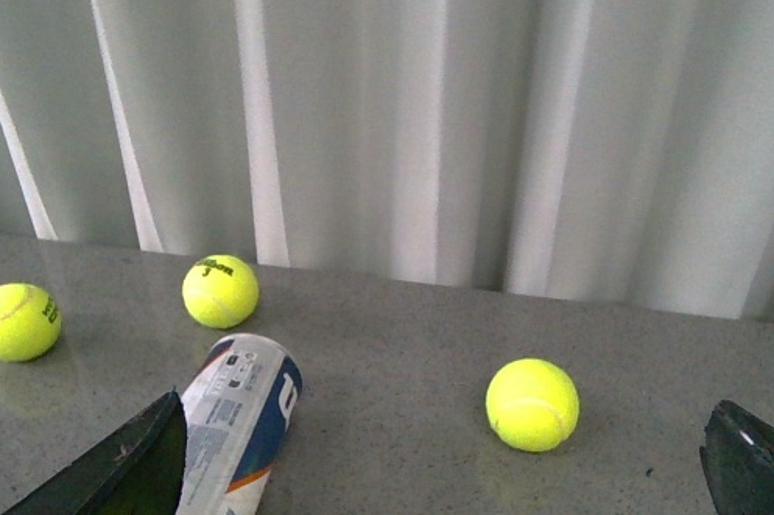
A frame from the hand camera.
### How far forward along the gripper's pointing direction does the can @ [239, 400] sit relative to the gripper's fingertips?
23.5 cm

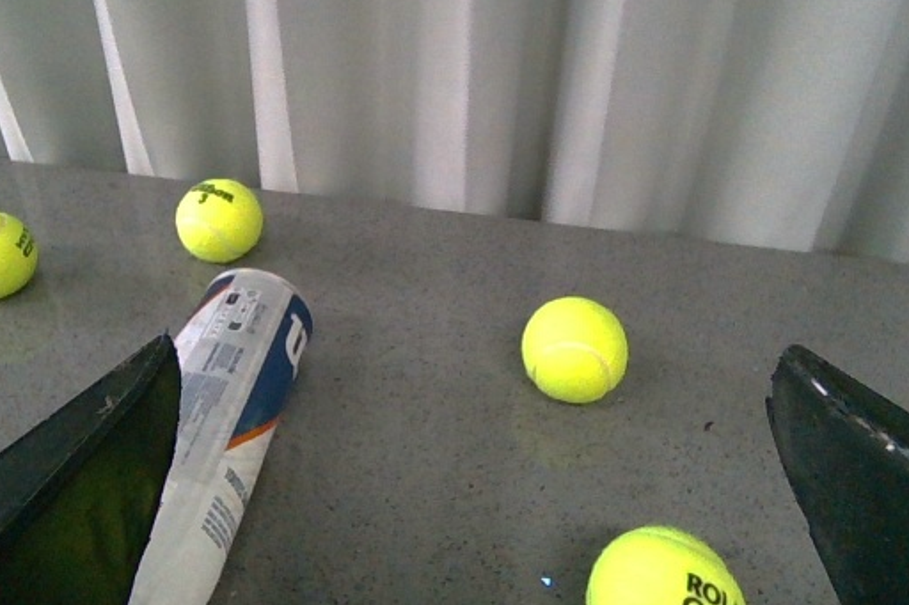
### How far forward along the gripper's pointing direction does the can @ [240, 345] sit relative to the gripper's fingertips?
23.6 cm

